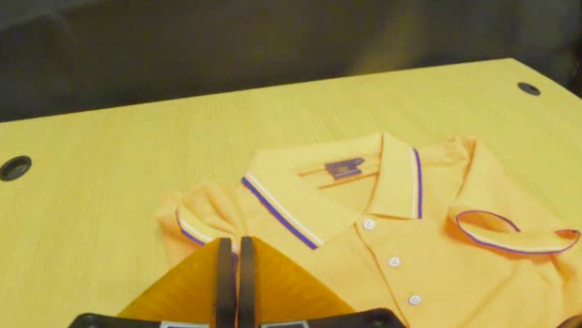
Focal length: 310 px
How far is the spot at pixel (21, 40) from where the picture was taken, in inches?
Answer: I'd estimate 12 inches.
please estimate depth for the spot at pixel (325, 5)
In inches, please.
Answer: Looks like 16 inches.
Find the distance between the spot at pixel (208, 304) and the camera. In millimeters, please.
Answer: I'd estimate 94 millimeters.
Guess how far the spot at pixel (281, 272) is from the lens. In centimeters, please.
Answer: I'd say 12 centimeters.
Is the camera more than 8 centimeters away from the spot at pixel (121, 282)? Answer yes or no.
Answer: yes
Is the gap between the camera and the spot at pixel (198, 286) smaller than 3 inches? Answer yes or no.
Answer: no
